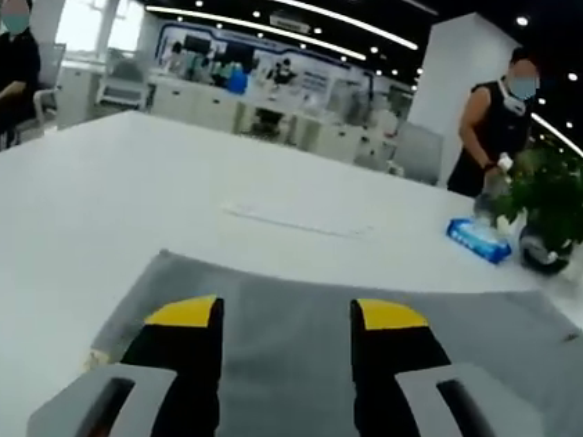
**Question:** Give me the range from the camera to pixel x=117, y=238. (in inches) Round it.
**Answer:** 12

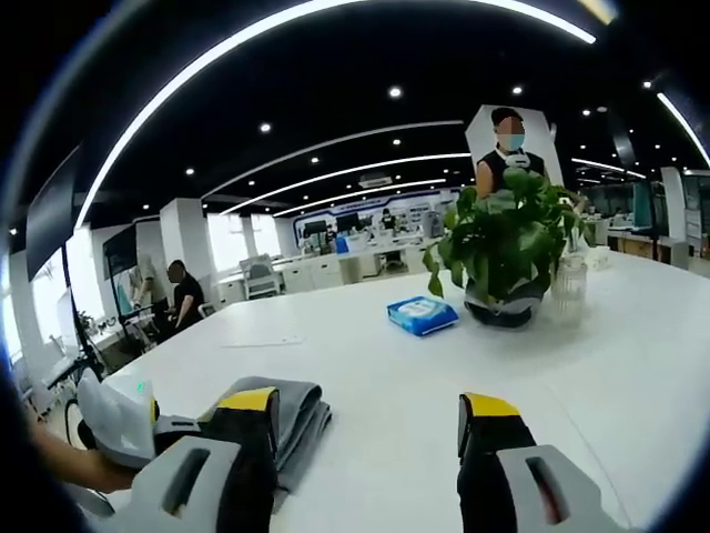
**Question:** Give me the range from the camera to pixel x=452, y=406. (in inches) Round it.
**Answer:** 10

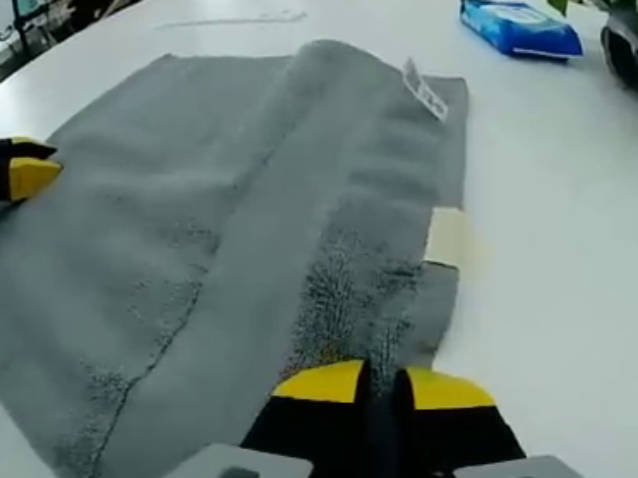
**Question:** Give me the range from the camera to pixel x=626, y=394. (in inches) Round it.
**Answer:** 4

